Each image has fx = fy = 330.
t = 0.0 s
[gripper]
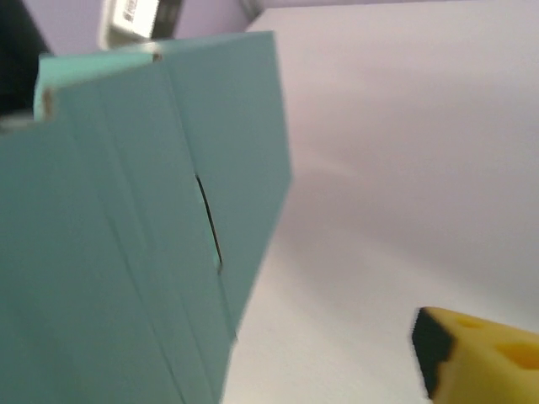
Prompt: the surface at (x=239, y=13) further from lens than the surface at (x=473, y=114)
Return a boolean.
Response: true

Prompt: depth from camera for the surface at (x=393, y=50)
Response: 47.0 centimetres

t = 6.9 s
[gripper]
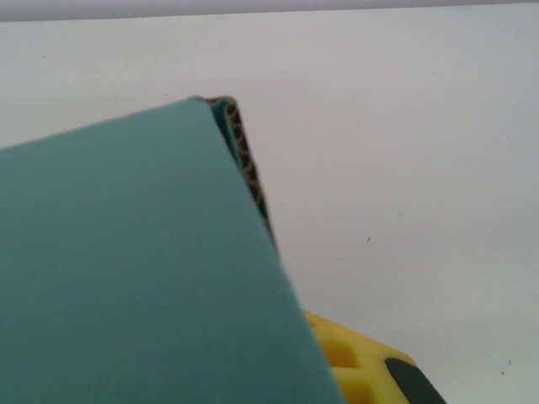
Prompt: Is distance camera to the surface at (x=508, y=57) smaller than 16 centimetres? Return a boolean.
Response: false

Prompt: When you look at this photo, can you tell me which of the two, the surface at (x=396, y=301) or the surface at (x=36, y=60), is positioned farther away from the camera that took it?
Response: the surface at (x=36, y=60)

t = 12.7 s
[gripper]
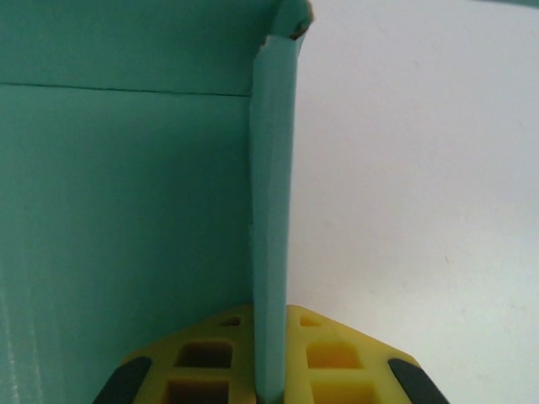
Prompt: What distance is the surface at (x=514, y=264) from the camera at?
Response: 13.3 centimetres

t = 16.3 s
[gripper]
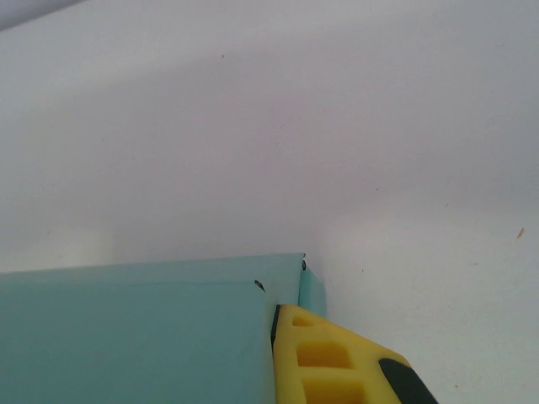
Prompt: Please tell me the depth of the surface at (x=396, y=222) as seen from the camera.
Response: 19.0 centimetres

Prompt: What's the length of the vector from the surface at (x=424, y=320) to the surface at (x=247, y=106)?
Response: 17.6 centimetres

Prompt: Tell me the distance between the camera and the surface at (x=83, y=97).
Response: 28.7 centimetres

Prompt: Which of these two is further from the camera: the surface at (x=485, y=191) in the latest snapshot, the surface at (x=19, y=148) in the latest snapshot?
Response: the surface at (x=19, y=148) in the latest snapshot

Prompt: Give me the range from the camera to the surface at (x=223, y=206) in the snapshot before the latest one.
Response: 9.5 centimetres

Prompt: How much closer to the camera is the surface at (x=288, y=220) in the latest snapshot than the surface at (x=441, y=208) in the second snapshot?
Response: 7.4 centimetres

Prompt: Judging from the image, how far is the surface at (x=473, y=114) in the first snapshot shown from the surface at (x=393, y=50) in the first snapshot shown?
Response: 17.7 centimetres

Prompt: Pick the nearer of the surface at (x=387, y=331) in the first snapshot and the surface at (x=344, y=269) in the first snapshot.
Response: the surface at (x=387, y=331) in the first snapshot

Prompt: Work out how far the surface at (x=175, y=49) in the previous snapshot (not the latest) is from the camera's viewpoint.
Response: 8.3 centimetres

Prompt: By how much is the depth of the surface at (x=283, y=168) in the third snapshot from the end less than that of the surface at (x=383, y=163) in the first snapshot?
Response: 8.3 centimetres

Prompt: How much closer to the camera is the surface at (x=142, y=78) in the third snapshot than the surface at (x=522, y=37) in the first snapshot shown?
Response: 28.7 centimetres

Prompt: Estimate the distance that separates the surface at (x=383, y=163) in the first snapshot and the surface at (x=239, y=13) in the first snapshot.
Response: 60.2 centimetres

